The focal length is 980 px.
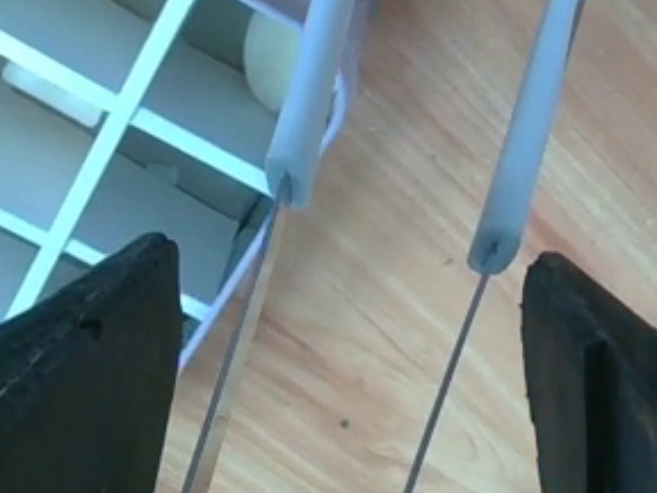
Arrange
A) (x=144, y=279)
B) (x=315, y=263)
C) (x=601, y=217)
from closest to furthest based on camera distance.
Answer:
(x=144, y=279), (x=601, y=217), (x=315, y=263)

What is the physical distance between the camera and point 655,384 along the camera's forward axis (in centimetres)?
8.8

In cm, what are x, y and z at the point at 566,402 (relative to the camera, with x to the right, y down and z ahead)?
(2.6, 1.7, 10.8)

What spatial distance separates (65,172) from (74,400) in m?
0.17

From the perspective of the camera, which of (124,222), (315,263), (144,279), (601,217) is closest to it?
(144,279)

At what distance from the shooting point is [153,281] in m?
0.14

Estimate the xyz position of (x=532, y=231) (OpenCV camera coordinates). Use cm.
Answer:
(6.3, -0.5, 29.7)

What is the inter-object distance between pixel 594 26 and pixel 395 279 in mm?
104

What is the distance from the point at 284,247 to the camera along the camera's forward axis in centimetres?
31.2

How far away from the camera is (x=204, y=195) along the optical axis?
0.29 meters

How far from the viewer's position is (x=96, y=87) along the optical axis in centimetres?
22.5

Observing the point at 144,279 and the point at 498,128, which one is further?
the point at 498,128

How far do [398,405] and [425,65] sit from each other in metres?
0.13

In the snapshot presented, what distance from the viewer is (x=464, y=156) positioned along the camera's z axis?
28.3cm

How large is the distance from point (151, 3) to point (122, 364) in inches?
6.27

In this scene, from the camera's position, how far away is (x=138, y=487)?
12.9 cm

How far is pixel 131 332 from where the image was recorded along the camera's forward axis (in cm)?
12.4

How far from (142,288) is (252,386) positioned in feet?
0.75

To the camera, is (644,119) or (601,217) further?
(601,217)

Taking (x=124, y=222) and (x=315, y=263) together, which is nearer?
(x=124, y=222)

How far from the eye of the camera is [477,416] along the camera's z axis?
13.62 inches

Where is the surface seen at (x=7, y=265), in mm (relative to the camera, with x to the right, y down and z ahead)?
(-95, 5, 300)
